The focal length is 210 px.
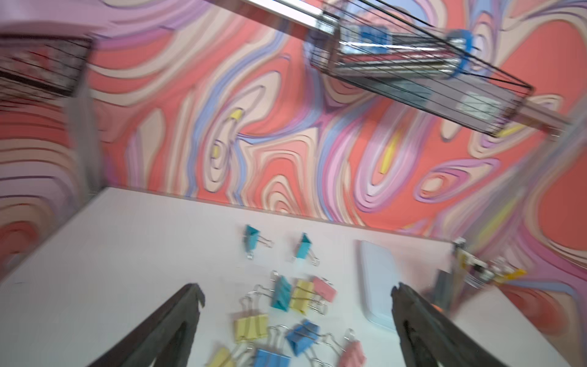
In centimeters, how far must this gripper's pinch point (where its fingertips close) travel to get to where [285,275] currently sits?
37.7

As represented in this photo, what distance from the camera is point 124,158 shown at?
508mm

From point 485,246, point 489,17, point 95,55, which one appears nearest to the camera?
point 95,55

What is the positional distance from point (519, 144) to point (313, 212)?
0.654m

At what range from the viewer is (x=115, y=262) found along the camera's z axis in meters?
0.366

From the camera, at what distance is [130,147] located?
499 mm

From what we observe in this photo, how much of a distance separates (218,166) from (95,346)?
37.5 cm

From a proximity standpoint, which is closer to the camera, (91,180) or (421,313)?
(421,313)

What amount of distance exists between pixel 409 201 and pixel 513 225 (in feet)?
1.098

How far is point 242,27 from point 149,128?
1.002 feet

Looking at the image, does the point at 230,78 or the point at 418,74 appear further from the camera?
the point at 230,78

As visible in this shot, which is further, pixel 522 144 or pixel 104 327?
pixel 522 144

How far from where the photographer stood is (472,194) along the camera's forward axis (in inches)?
27.50

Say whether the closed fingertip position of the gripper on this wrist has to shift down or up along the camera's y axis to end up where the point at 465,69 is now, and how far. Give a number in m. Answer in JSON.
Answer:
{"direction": "up", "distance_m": 0.225}

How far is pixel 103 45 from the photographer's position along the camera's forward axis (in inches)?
15.89

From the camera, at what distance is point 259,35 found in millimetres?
427

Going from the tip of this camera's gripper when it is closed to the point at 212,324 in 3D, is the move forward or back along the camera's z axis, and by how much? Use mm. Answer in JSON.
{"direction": "forward", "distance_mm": 237}

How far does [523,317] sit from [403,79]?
0.675 m

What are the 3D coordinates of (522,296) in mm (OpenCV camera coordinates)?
(682, 324, 611)

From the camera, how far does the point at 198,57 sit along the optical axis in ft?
1.419

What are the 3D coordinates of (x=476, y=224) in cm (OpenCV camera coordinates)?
(67.2, 15.4, 75.3)

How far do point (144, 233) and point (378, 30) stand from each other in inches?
21.98

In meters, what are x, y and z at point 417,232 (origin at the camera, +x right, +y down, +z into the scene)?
(0.452, 0.178, 0.752)

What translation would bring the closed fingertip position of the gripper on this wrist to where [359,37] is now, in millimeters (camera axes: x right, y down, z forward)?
(100, -254, 217)

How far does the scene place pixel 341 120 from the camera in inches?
21.14

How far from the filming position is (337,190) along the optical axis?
63.2 cm

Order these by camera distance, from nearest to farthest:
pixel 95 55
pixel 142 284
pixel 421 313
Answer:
pixel 421 313 → pixel 142 284 → pixel 95 55
